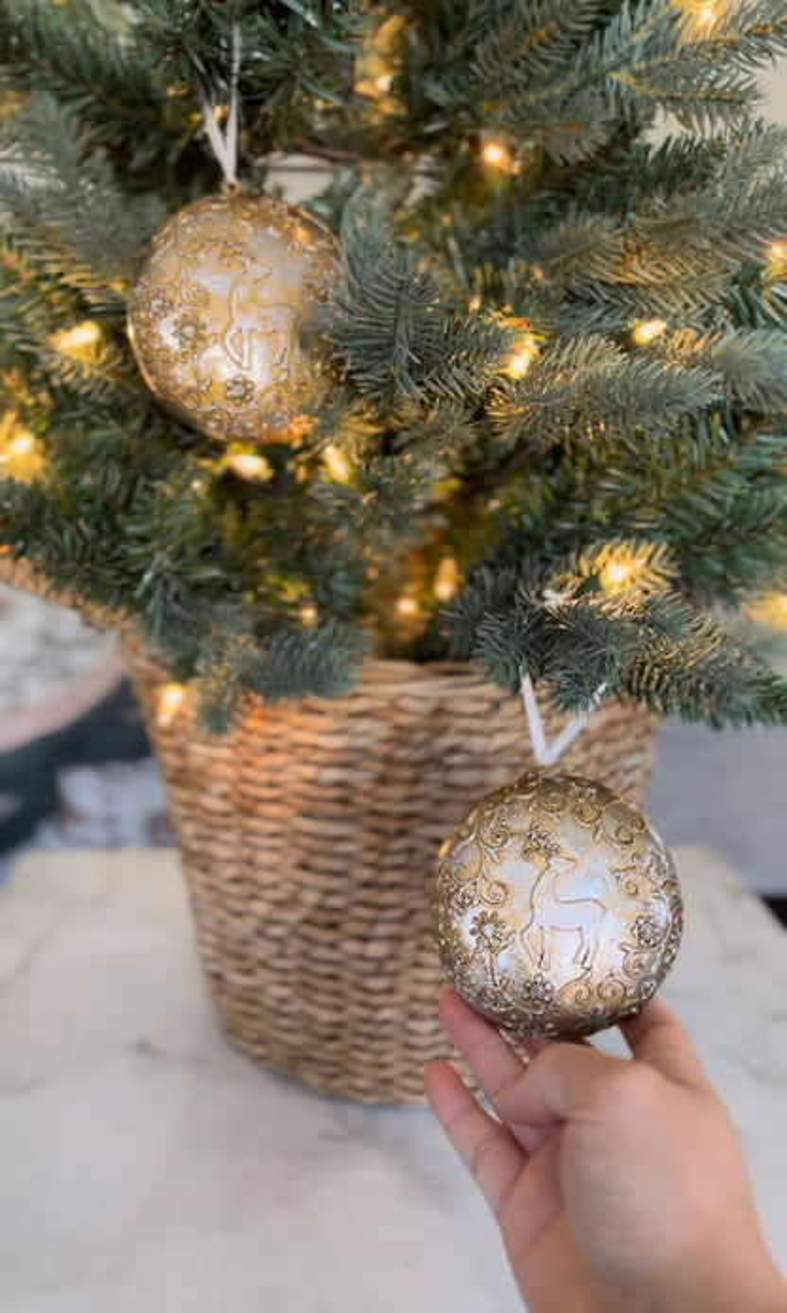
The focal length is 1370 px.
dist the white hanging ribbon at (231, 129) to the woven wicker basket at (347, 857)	318 mm
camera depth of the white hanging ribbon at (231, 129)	527 mm
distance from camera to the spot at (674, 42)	514 mm
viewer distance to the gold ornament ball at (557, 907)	495 mm
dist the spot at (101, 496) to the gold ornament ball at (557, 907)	264 mm
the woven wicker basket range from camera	637 mm
